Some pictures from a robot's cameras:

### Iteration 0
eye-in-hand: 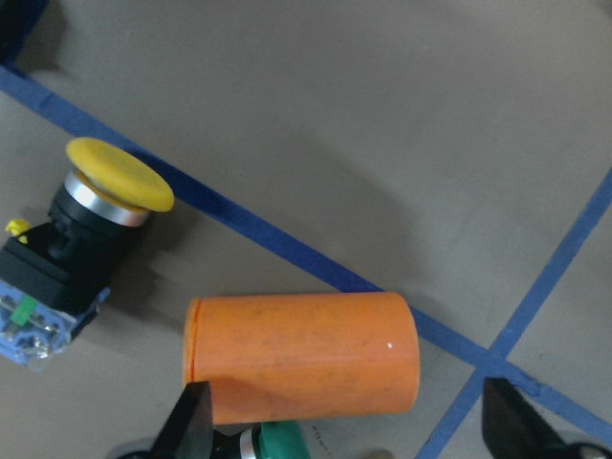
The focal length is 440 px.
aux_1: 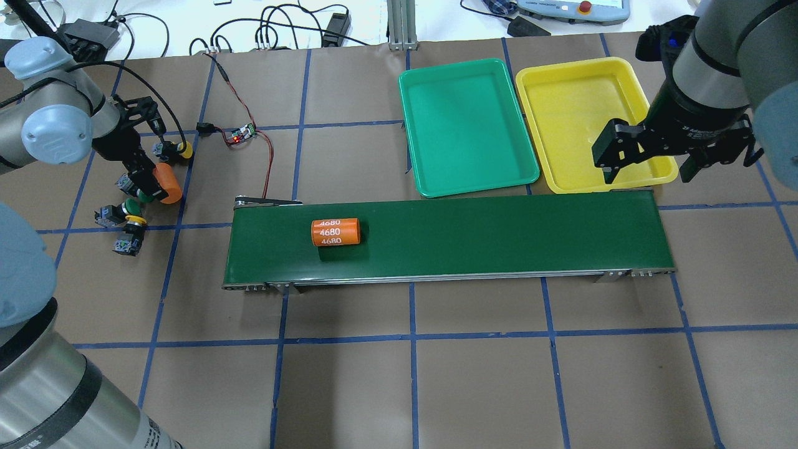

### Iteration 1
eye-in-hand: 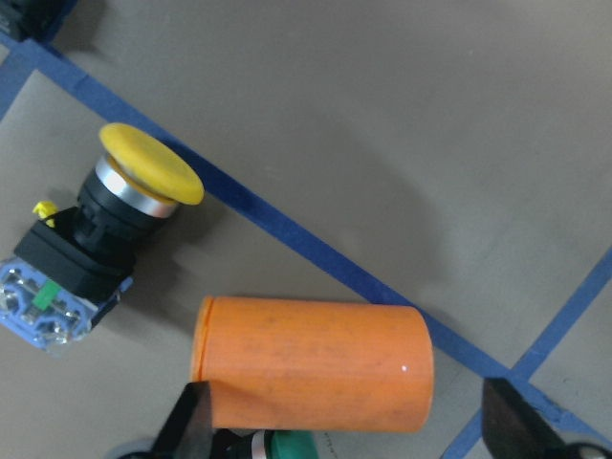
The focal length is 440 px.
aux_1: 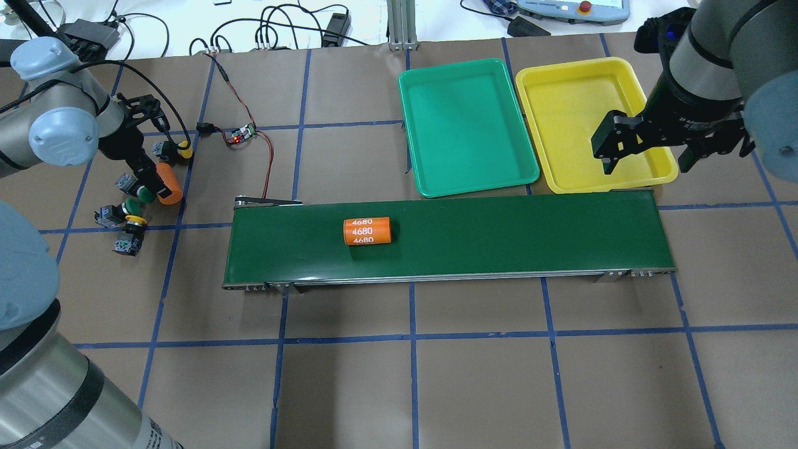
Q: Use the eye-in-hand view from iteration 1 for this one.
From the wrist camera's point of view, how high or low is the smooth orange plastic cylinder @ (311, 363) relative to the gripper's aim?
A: Up: 1.5 centimeters.
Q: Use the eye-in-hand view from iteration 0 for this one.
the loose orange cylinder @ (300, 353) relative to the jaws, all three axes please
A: Left: 1.5 centimeters / up: 1.7 centimeters / back: 0.7 centimeters.
